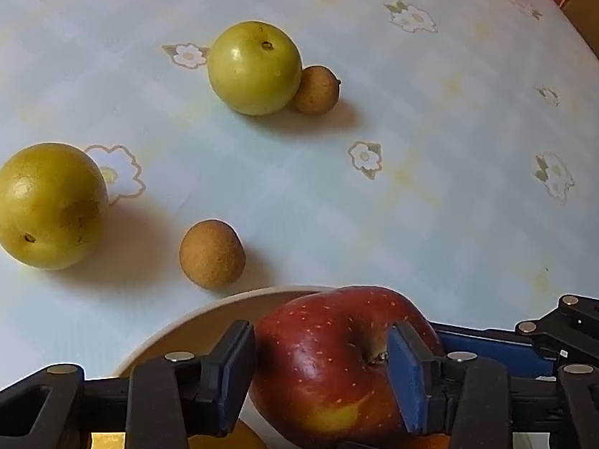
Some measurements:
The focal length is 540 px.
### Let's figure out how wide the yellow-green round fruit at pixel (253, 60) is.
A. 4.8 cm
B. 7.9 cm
A

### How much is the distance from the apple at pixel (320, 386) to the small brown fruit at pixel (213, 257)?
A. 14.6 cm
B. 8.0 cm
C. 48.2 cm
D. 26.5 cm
B

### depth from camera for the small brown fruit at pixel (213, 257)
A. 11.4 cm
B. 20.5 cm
B

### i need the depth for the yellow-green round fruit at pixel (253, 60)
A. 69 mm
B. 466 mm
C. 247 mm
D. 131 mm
C

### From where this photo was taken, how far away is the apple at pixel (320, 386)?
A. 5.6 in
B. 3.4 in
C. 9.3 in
A

